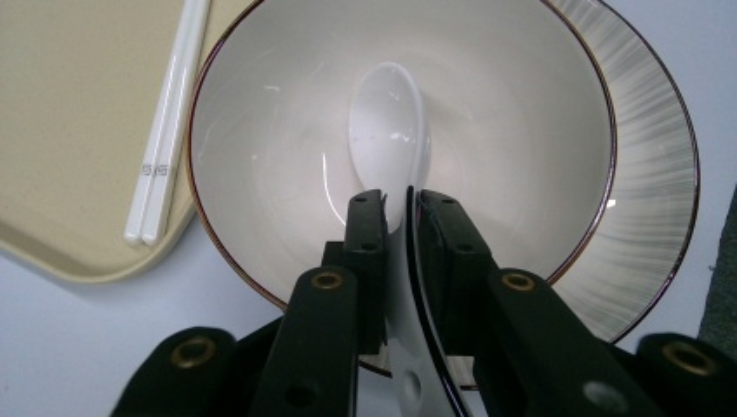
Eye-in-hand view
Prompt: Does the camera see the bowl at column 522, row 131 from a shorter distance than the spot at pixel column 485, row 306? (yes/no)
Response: No

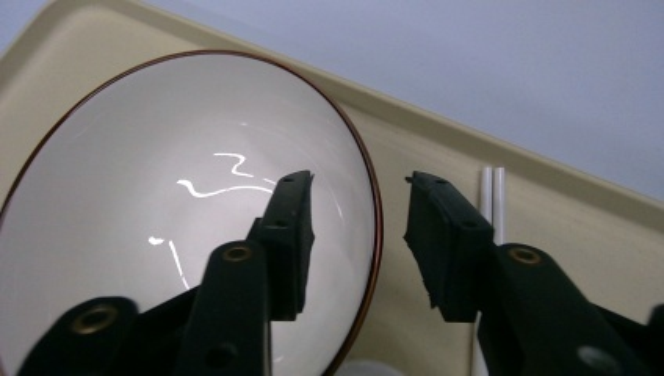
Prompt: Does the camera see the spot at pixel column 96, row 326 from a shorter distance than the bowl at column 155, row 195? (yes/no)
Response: Yes

